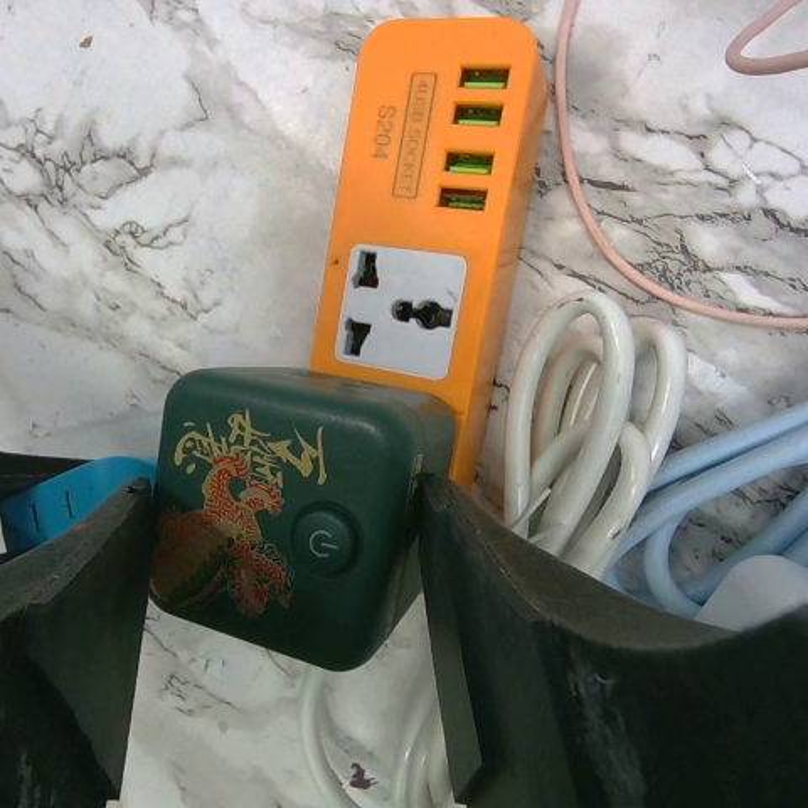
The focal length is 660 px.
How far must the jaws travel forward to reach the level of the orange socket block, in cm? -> 9.6
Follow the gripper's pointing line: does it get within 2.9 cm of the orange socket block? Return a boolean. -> False
